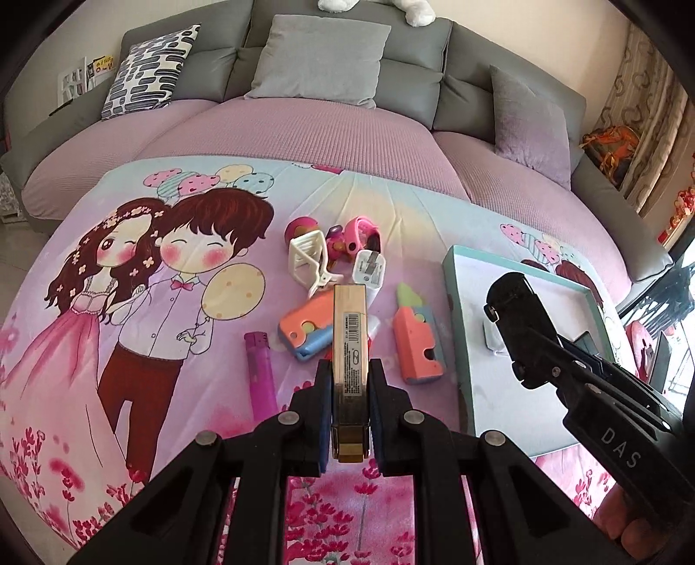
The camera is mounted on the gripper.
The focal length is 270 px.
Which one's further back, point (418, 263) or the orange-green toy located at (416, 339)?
point (418, 263)
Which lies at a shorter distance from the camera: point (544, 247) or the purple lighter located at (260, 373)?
the purple lighter located at (260, 373)
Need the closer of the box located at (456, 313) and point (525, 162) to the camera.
the box located at (456, 313)
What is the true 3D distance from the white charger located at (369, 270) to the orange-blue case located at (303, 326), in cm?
7.5 cm
